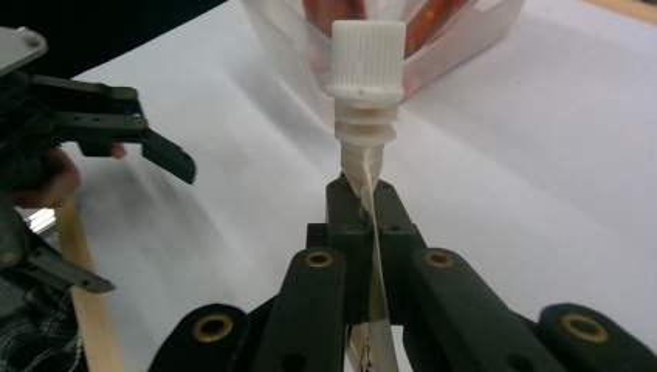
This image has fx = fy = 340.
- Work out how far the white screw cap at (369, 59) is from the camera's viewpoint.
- The white screw cap at (369, 59) appears at a camera distance of 8.8 cm.
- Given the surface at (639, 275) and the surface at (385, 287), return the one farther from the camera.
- Of the surface at (639, 275) and the surface at (385, 287), the camera is farther from the surface at (639, 275).
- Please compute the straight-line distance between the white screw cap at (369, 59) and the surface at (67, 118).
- distance from the white screw cap at (369, 59) to the surface at (67, 118) is roughly 20.0 cm
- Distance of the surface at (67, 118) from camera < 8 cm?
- No.
